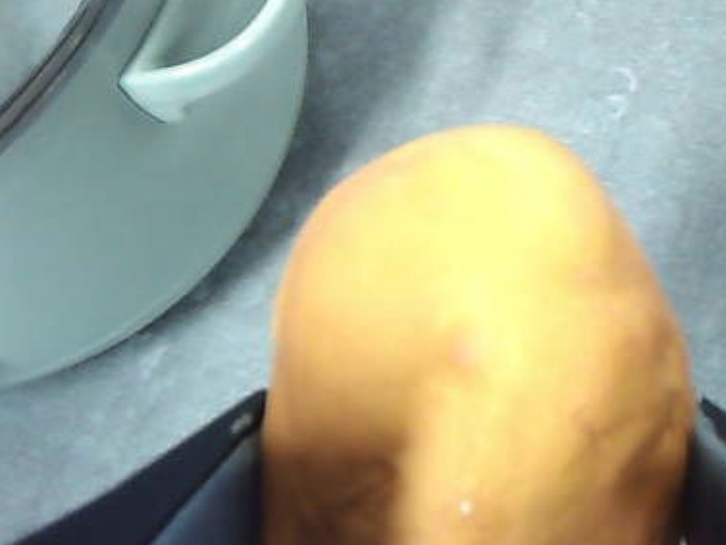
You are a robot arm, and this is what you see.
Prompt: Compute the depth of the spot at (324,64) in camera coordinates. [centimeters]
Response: The camera is separated from the spot at (324,64) by 36.3 centimeters.

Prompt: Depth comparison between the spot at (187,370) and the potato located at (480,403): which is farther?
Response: Comparing how far the spot at (187,370) and the potato located at (480,403) are from the camera, the farther is the spot at (187,370).

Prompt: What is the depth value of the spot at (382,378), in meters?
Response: Along the camera's viewing axis, the spot at (382,378) is 0.098 meters out.

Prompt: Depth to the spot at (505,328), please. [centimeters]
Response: In this image, the depth of the spot at (505,328) is roughly 9.5 centimeters.

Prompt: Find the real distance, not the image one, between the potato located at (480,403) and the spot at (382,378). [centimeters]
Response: The 3D distance between the potato located at (480,403) and the spot at (382,378) comes to 1.2 centimeters.

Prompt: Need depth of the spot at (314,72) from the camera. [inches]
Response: Relative to the camera, the spot at (314,72) sits at a depth of 14.3 inches.

